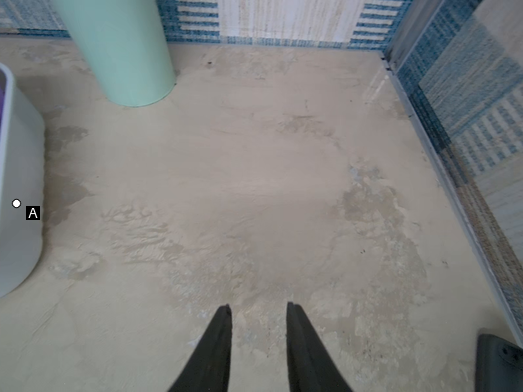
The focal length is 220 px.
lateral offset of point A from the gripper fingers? left 216 millimeters
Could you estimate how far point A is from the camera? roughly 196 millimeters
